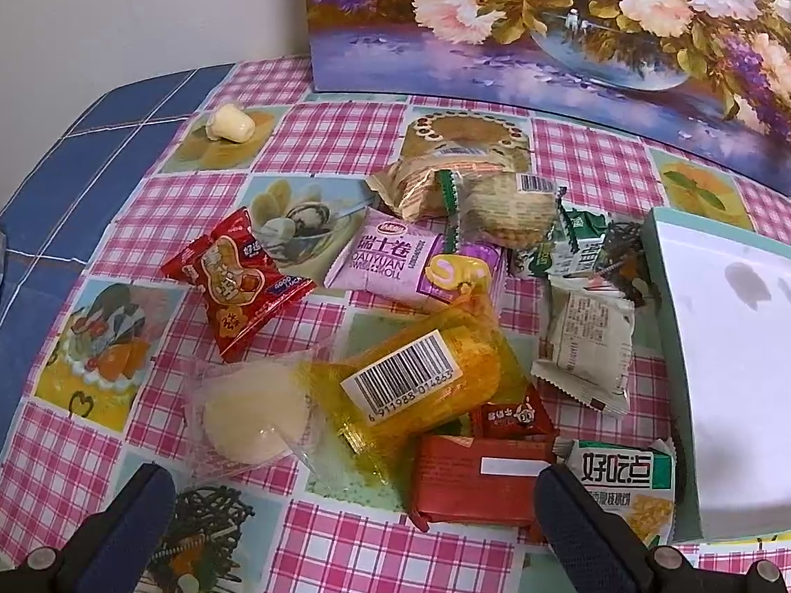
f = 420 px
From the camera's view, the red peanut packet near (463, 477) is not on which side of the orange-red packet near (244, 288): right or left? left
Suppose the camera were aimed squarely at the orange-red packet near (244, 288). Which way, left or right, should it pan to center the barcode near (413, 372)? right
